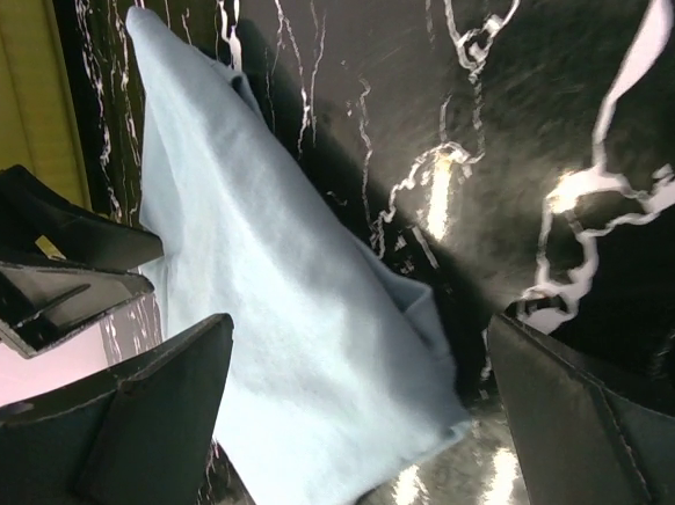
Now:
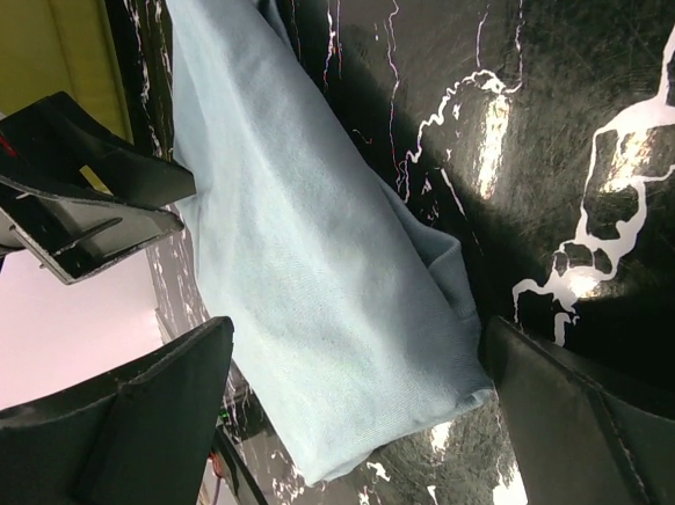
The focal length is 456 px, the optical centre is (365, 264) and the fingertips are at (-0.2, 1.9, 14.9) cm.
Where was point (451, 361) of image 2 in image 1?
[432, 397]
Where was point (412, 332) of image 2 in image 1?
[394, 373]
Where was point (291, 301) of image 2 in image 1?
[270, 355]
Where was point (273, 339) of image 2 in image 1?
[251, 395]
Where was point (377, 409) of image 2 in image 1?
[362, 452]
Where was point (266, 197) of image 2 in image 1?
[243, 256]
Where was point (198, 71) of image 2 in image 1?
[172, 141]
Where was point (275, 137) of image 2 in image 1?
[254, 200]
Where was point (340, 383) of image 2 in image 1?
[322, 432]
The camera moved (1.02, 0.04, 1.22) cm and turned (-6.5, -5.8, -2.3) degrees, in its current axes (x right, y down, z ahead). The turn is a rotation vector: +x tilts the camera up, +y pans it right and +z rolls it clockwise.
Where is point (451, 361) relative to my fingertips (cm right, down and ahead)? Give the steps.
In image 1: (432, 397)
Lens distortion: small
With the camera's turn undone = (432, 397) rotated by (6.5, 5.8, 2.3) degrees = (473, 348)
Disparity in x = 473 - 451 = 22 px
Pixels from centre = 473 - 365 = 108 px
Depth = (focal length * move right - pixels from centre * move ahead) / disparity = (456 * 1.02 - 108 * 1.22) / 22 = (465.12 - 131.76) / 22 = 333.36 / 22 = 15.2 cm
Right of the camera = (x - centre x) * depth / focal length = (451 - 365) * 15.2 / 456 = 2.9 cm
Down from the camera = (y - centre y) * depth / focal length = (361 - 264) * 15.2 / 456 = 3.2 cm
Offset = (right, down, depth) - fingertips = (2.9, 3.2, 15.2) - (-0.2, 1.9, 14.9) = (3.1, 1.3, 0.3) cm
If I closed now, would that point be between the fingertips? maybe
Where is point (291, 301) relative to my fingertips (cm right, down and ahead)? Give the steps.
In image 1: (270, 355)
Lens distortion: small
With the camera's turn undone = (270, 355) rotated by (6.5, 5.8, 2.3) degrees = (316, 298)
Disparity in x = 316 - 291 = 25 px
Pixels from centre = 316 - 365 = -49 px
Depth = (focal length * move right - pixels from centre * move ahead) / disparity = (456 * 1.02 - (-49) * 1.22) / 25 = (465.12 - (-59.78)) / 25 = 524.9 / 25 = 21.0 cm
Right of the camera = (x - centre x) * depth / focal length = (291 - 365) * 21.0 / 456 = -3.4 cm
Down from the camera = (y - centre y) * depth / focal length = (301 - 264) * 21.0 / 456 = 1.7 cm
Offset = (right, down, depth) - fingertips = (-3.4, 1.7, 21.0) - (-0.2, 1.9, 14.9) = (-3.2, -0.2, 6.1) cm
If I closed now, would that point be between the fingertips? no
